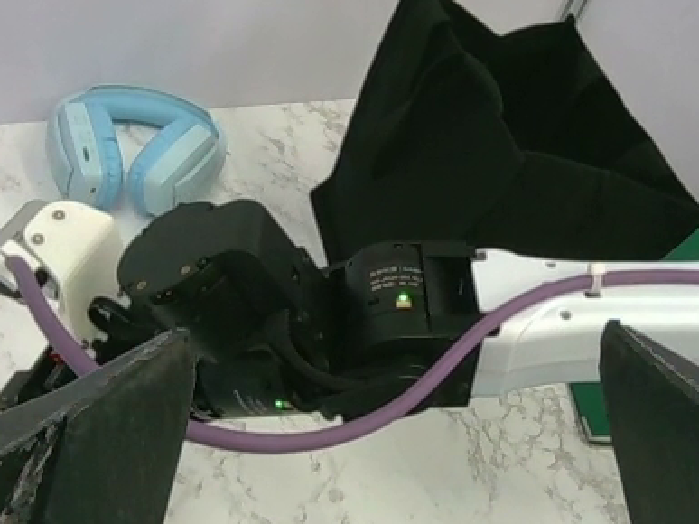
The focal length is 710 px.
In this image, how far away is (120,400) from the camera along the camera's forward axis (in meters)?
0.113

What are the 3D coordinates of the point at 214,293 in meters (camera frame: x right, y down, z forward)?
(-0.058, 0.013, 0.309)

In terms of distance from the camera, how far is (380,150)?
2.138 ft

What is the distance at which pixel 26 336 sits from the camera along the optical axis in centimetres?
63.6

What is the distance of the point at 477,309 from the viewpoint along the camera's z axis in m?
0.334

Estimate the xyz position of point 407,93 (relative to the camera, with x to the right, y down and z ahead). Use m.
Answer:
(0.054, -0.155, 0.644)

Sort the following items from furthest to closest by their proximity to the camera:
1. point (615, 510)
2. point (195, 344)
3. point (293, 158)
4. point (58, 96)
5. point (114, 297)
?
point (293, 158) > point (58, 96) > point (615, 510) > point (114, 297) > point (195, 344)

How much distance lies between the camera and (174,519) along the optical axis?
55.6 cm

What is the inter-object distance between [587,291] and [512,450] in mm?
374

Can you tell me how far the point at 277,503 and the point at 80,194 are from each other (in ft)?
1.175

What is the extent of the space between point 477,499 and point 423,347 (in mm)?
361

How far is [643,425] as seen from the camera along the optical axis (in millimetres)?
118

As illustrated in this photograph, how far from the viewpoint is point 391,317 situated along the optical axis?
33.0cm

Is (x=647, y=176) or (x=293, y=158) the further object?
(x=293, y=158)

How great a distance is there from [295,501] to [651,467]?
0.511 metres

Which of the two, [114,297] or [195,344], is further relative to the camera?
[114,297]

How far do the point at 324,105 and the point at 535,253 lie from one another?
49.8 centimetres

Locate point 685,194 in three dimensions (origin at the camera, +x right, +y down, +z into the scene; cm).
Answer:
(28.3, -5.7, 57.4)

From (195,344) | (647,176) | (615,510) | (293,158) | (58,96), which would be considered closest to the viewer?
(195,344)

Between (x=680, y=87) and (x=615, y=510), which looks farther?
(x=680, y=87)

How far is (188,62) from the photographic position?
86.6cm

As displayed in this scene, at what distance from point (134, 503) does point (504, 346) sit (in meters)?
0.237

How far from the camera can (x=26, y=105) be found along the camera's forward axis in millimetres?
813
